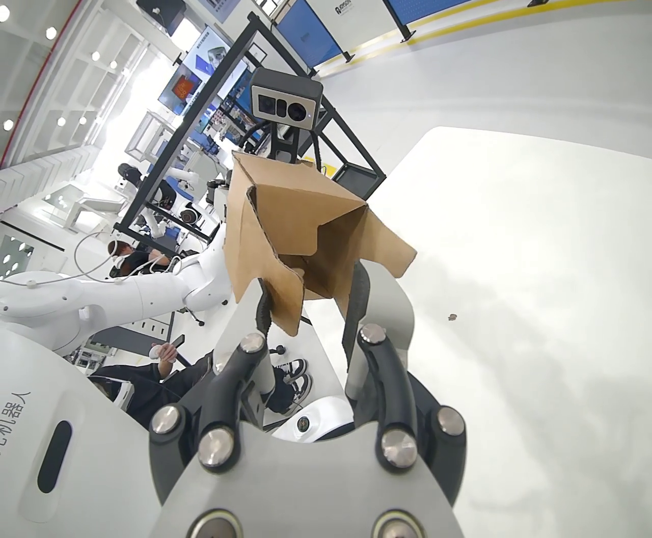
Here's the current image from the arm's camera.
Question: Say which is nearer to the lens: the grey metal plate at pixel (305, 488) or the spot at (107, 96).
A: the spot at (107, 96) B: the grey metal plate at pixel (305, 488)
Answer: B

Question: Which is the far one, the spot at (534, 484) or the spot at (273, 271)?
A: the spot at (534, 484) B: the spot at (273, 271)
Answer: A

Question: In the actual world, the spot at (107, 96) is how far from the grey metal plate at pixel (305, 488)?
A: 662.9 cm B: 1268.3 cm C: 346.5 cm
Answer: A

Question: Nearer to camera: the spot at (159, 124), or the spot at (525, 268)?
A: the spot at (159, 124) B: the spot at (525, 268)
Answer: B

Question: How far is the spot at (459, 261) from me, looking through this camera?
A: 44.3 cm B: 88.1 cm
Answer: A

